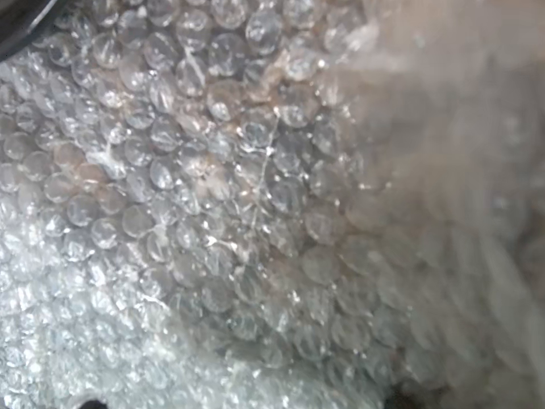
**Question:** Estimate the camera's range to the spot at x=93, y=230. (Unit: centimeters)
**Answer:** 12.3

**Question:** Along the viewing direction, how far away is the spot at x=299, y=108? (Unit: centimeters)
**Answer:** 9.1

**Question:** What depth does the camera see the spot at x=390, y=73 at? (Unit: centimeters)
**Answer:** 8.2

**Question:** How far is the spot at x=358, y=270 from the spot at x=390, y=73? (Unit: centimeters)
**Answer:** 4.2

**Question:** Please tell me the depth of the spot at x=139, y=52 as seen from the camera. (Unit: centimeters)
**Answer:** 10.3

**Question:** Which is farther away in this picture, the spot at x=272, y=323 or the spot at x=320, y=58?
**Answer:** spot at x=272, y=323

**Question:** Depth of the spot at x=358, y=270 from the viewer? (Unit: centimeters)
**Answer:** 9.4

